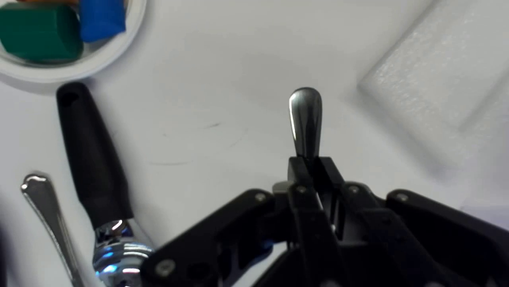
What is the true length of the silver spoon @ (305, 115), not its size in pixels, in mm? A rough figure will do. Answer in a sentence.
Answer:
It's about 41 millimeters long.
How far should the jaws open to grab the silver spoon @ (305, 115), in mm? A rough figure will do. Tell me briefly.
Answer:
18 millimeters wide.
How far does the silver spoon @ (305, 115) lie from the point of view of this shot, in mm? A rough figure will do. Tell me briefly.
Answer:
Approximately 171 millimeters.
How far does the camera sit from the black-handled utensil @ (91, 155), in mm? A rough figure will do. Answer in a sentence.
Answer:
The black-handled utensil @ (91, 155) sits about 225 millimeters away.
